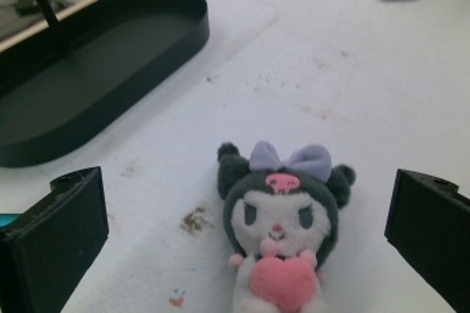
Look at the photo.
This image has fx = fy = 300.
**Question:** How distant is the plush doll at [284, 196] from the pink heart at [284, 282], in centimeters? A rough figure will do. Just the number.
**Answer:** 4

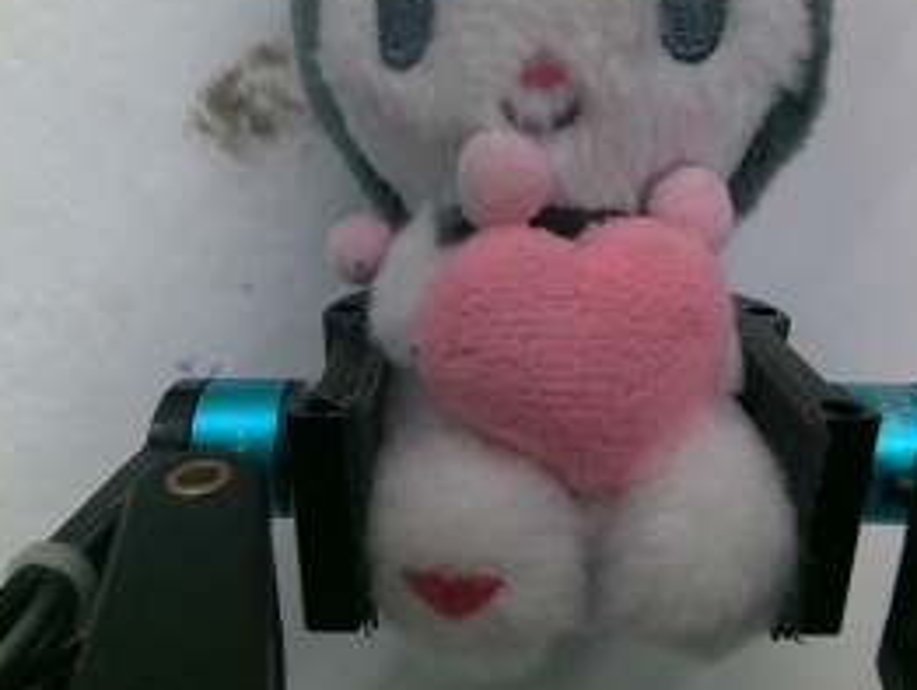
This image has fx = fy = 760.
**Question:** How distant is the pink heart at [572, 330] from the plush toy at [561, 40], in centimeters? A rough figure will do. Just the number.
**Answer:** 3

